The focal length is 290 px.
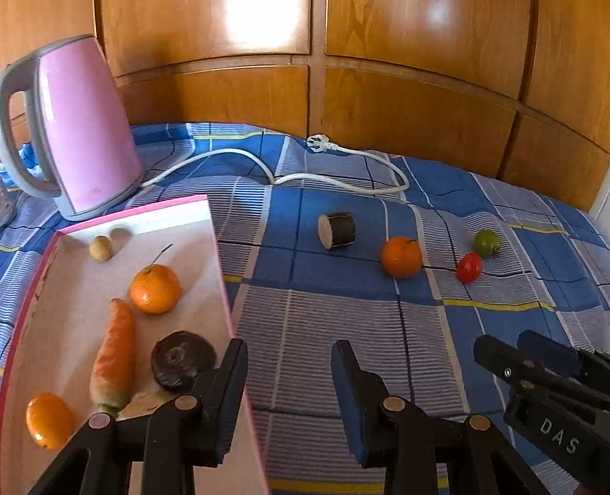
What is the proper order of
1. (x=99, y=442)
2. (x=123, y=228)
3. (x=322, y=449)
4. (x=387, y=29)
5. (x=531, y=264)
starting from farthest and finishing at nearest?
(x=387, y=29)
(x=531, y=264)
(x=123, y=228)
(x=322, y=449)
(x=99, y=442)

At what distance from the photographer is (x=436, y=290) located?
0.815ft

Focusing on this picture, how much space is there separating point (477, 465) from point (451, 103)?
0.515m

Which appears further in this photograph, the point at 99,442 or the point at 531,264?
the point at 531,264

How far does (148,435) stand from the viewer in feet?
0.178

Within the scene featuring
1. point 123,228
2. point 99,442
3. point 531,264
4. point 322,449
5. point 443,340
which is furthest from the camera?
point 531,264

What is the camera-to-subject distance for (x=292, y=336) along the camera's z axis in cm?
20.2

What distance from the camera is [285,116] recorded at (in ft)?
1.466

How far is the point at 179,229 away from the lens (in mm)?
278

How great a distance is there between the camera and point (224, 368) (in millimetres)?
90

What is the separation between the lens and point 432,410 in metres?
0.159

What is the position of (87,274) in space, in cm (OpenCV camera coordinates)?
(-21.0, 2.3, 22.5)

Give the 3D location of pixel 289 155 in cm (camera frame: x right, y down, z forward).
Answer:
(-2.1, -13.3, 40.7)

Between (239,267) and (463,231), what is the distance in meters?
0.259

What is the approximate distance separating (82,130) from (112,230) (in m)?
0.131

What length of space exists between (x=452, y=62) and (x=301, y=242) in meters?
0.397

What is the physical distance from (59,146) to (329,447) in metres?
0.389

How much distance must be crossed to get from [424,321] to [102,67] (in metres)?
0.440

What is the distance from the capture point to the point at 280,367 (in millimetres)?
181

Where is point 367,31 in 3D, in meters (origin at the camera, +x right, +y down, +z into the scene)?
(0.099, -0.329, 0.347)

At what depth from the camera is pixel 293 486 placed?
120 millimetres

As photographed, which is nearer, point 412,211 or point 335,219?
point 335,219

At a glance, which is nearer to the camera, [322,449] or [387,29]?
[322,449]
